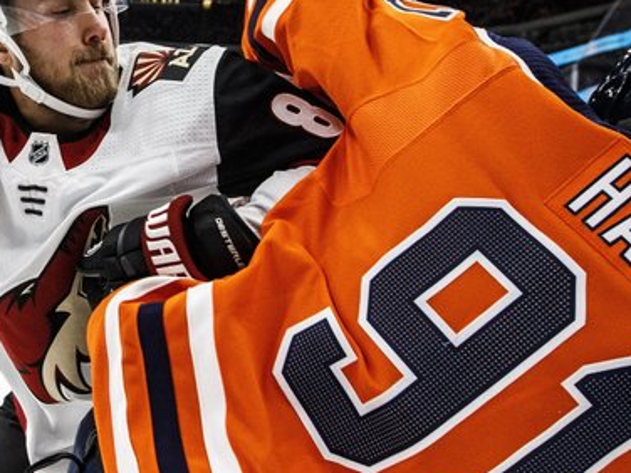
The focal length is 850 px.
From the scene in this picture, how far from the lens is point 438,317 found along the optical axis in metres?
0.63

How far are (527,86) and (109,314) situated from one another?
38cm

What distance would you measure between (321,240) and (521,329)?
6.9 inches

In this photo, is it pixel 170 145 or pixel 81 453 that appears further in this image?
pixel 170 145

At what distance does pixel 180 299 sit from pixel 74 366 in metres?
0.55

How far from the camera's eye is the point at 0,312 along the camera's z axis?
1.21 meters

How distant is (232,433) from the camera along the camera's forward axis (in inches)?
26.4

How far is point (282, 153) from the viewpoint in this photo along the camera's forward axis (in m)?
1.12

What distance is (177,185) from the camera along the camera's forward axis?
3.66ft

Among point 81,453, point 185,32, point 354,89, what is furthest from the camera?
point 185,32

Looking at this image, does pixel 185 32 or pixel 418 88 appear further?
pixel 185 32

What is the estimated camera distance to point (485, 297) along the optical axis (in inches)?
24.5

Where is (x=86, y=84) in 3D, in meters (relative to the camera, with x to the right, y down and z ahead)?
(-0.32, -0.21, 1.22)

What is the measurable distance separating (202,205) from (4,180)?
0.50 metres

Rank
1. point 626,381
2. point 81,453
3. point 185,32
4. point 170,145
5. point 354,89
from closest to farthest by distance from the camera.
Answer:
point 626,381 < point 354,89 < point 81,453 < point 170,145 < point 185,32

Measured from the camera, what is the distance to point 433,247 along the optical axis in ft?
2.07

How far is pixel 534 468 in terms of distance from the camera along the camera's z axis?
63cm

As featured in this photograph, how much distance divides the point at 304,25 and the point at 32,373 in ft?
2.41

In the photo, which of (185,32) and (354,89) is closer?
(354,89)

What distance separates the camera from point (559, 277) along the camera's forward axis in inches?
24.1

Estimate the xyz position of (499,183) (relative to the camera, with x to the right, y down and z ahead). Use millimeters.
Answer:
(133, -38, 625)

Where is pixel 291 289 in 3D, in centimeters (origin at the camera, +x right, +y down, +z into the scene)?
(-2, 4, 68)

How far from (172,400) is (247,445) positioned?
7 centimetres
